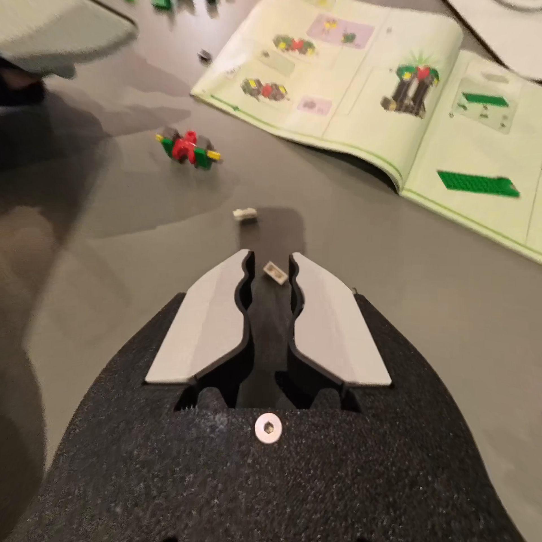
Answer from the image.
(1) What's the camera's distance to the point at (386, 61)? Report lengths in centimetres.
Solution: 19.6 centimetres
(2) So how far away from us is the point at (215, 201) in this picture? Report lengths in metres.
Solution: 0.171 metres
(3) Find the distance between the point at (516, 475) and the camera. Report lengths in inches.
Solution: 5.6 inches
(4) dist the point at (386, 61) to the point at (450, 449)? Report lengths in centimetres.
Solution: 27.0 centimetres
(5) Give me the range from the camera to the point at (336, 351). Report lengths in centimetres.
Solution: 7.1 centimetres
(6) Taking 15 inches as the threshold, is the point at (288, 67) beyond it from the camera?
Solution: no
